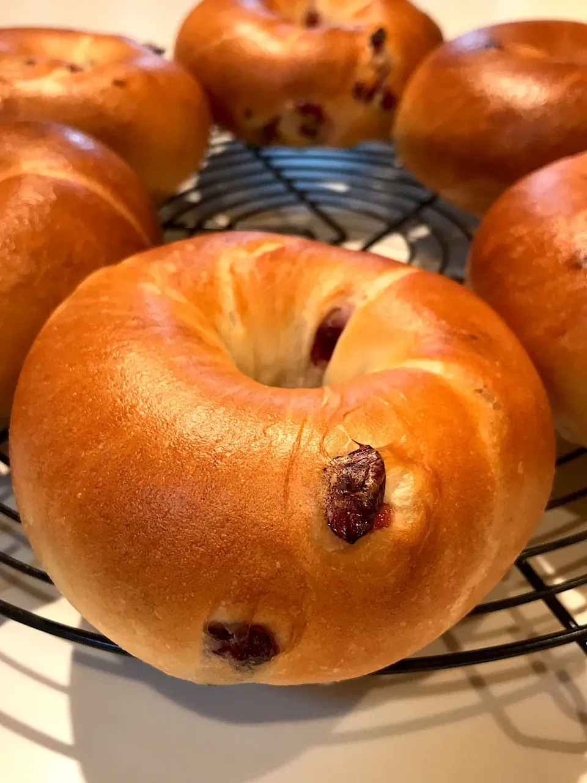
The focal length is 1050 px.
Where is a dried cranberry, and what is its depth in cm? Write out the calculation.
Location: (354, 492)
Edges: (346, 541), (364, 445)
Span in pixels = √((364 - 346)² + (541 - 445)²) = 98 px
Real span ≈ 1.7 cm
Depth = focal length × real span / span in pixels = 1050 × 1.7 / 98 = 18.2 cm
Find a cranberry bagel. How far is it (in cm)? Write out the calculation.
Location: (276, 456)
Edges: (14, 452), (550, 463)
Span in pixels = √((550 - 14)² + (463 - 452)²) = 536 px
Real span ≈ 9.8 cm
Depth = focal length × real span / span in pixels = 1050 × 9.8 / 536 = 19.2 cm
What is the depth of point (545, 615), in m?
0.222
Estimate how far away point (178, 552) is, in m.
0.183
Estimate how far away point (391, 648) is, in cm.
19.0
